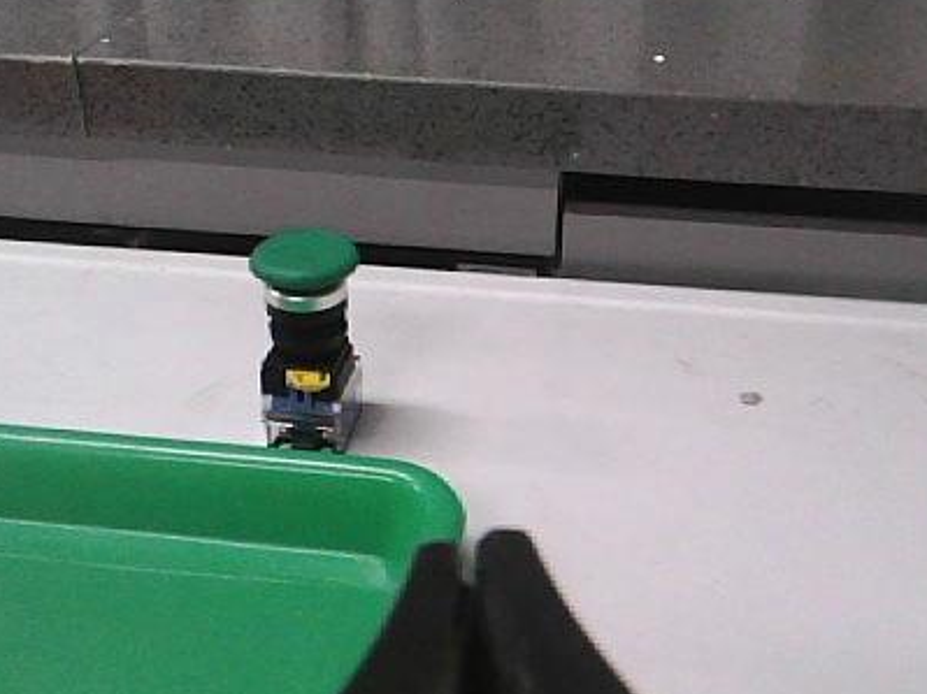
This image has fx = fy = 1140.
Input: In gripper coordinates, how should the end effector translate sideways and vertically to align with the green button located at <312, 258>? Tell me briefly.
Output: Go 57 mm to the left and 52 mm down.
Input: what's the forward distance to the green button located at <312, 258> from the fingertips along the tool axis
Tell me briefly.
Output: 282 mm ahead.
